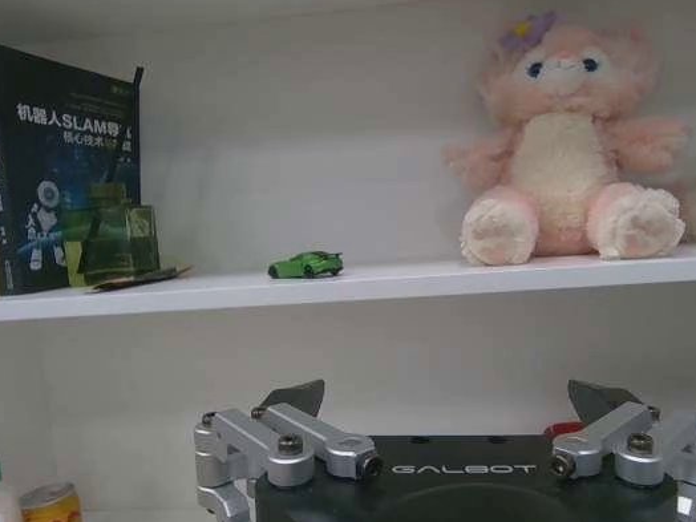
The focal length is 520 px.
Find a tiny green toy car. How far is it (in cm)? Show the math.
Location: (308, 263)
Endpoints: (268, 266), (343, 263)
Size in pixels = √((343 − 268)² + (266 − 263)²) = 75 px
Physical size ≈ 7.8 cm
Depth = focal length × physical size ÷ size in pixels = 520 × 7.8 ÷ 75 = 54.1 cm
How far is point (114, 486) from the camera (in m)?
0.768
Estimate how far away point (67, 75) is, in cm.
60.1
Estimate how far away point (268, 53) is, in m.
0.678
